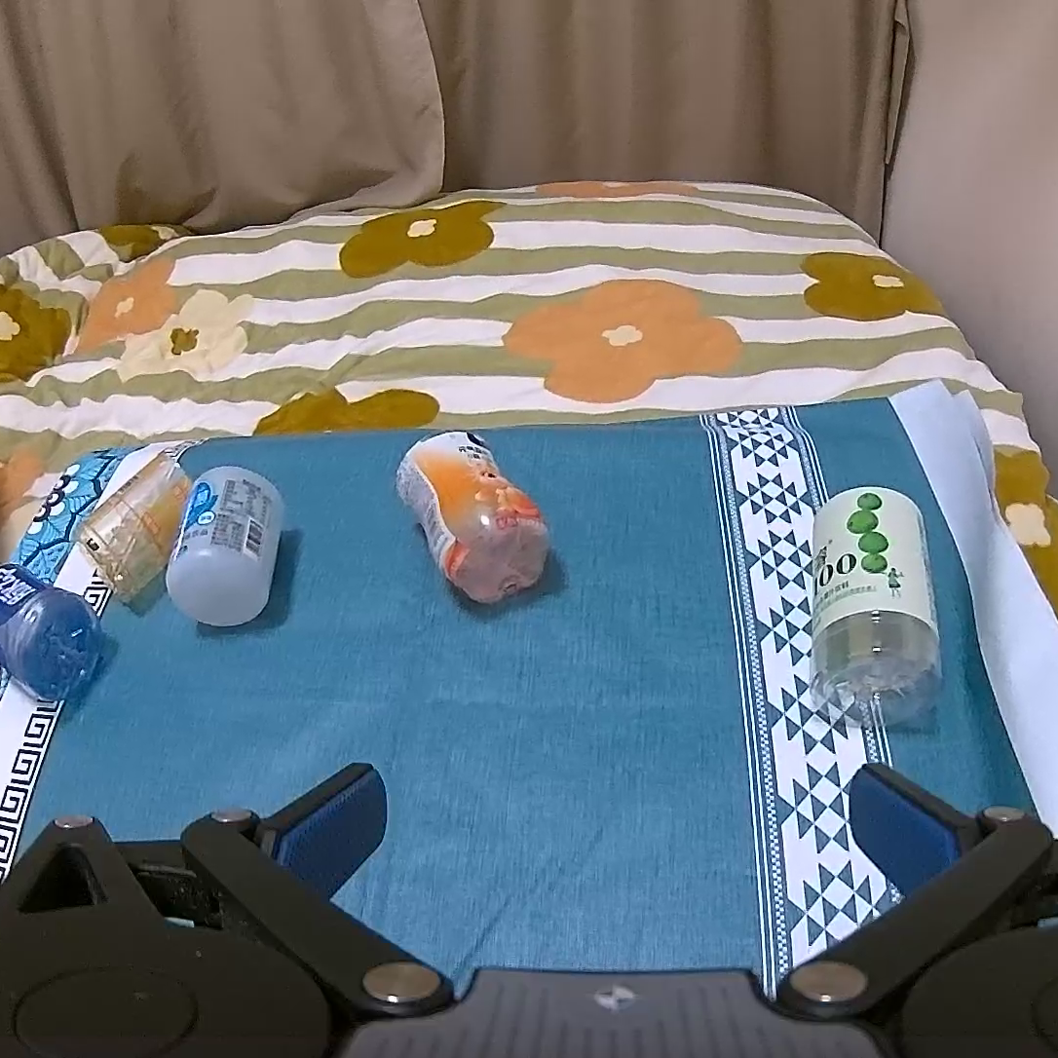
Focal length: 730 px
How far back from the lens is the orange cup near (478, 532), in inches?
That's 13.7 in.
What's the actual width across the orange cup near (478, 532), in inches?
Just about 2.1 in.
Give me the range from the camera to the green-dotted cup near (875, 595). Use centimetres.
About 31.1 cm.
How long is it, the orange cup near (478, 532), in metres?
Looks like 0.099 m.
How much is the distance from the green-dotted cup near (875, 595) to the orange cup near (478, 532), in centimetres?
About 18.9 cm apart.
